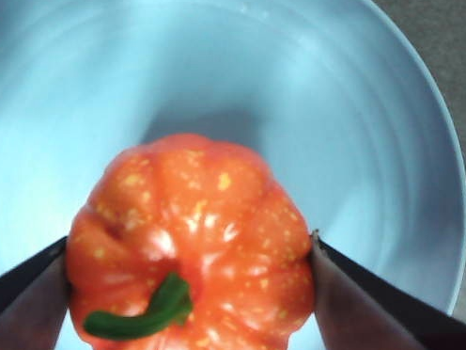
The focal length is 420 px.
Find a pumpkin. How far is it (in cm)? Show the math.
Location: (193, 224)
Endpoints: (67, 264), (305, 256)
Apparent span = √((305 - 67)² + (264 - 256)²) = 238 px
True span ≈ 6.6 cm
Depth = focal length × true span / apparent span = 420 × 6.6 / 238 = 11.6 cm
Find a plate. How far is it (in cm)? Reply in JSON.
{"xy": [164, 55], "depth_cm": 16.3}
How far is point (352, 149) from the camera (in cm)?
16.1
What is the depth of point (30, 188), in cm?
17.3
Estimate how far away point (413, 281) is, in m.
0.156
